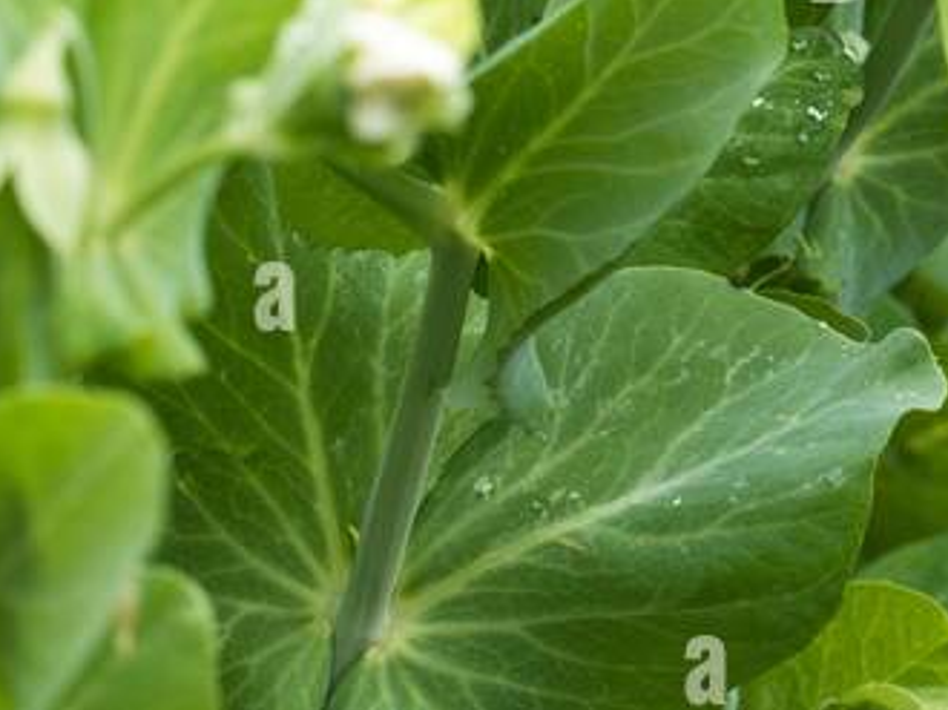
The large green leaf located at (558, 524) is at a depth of 29.3 in.
